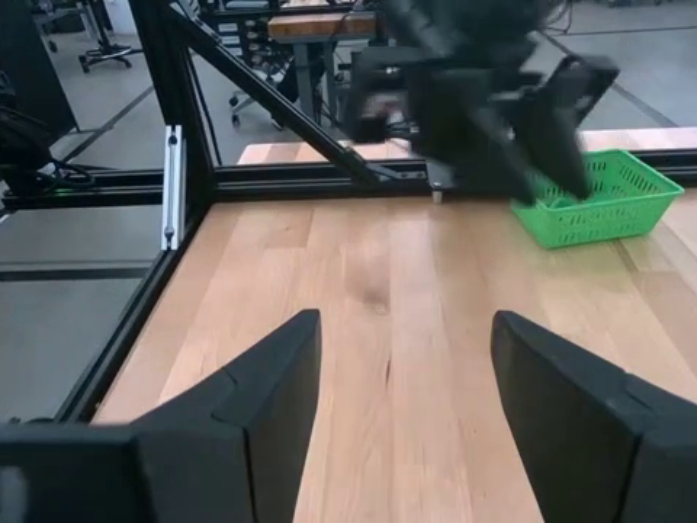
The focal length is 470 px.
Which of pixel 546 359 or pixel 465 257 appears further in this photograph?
pixel 465 257

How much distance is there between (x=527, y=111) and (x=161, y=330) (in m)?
0.366

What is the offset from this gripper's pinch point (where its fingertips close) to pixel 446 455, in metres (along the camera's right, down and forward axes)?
(0.055, 0.116, 0.214)

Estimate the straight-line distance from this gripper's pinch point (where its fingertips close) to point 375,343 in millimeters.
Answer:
308

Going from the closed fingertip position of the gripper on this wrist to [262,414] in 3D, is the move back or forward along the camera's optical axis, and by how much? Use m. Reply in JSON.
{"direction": "back", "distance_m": 0.041}

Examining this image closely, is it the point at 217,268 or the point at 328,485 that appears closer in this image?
the point at 328,485

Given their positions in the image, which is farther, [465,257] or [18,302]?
[18,302]

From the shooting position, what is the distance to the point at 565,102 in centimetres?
27.5

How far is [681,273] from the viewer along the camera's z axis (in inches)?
17.86

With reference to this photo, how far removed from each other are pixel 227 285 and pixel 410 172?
0.286 m

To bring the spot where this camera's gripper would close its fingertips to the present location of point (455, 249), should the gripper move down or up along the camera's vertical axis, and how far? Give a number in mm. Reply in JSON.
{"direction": "up", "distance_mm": 33}

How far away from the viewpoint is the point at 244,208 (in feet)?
2.043

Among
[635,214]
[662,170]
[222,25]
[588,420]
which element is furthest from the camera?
[222,25]

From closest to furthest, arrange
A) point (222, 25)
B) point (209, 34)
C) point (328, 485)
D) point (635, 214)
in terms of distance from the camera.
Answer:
point (328, 485), point (635, 214), point (209, 34), point (222, 25)

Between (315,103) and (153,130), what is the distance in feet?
6.334

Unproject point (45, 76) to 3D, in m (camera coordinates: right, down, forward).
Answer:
(-2.136, -1.307, 3.340)

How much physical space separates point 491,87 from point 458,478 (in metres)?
0.252

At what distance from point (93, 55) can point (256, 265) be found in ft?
17.505

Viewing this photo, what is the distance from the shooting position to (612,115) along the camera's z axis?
290.6 cm

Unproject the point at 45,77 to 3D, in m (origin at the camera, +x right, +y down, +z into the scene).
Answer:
(-2.136, -1.297, 3.340)

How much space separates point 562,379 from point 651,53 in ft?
16.117

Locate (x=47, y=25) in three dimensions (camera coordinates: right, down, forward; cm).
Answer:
(-312.3, -244.8, 490.7)

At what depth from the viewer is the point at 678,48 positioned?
12.799 ft

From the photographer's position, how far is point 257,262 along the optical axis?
0.525m

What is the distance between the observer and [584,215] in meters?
0.475

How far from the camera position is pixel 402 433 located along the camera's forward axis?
339 millimetres

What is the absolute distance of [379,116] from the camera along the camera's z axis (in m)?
0.257
